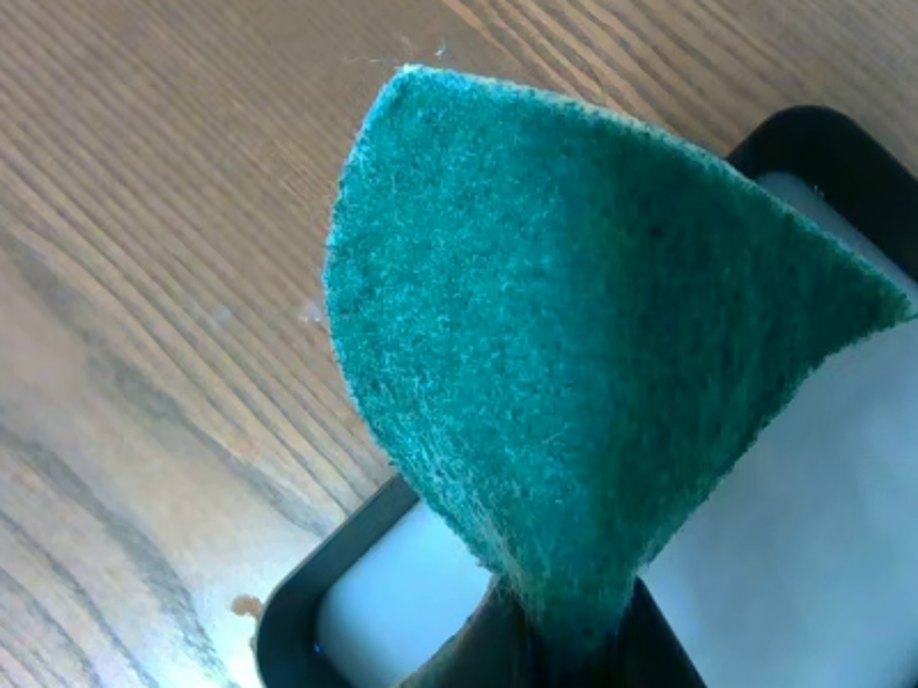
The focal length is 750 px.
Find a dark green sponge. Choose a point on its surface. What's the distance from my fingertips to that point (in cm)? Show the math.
Where the fingertips would meet: pixel (562, 615), depth ≈ 9.5 cm
Dark green sponge: pixel (593, 303), depth ≈ 8.0 cm
Ahead = object depth − fingertip depth = 8.0 − 9.5 = -1.5 cm
Right of the fingertips ≈ 0.3 cm
Down from the fingertips ≈ -3.9 cm
Straight-line distance = √(ahead² + right² + down²) = √((-1.5)² + 0.3² + (-3.9)²) = 4.2 cm
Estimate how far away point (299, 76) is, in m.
0.295
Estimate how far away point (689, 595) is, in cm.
26.4
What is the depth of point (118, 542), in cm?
25.8
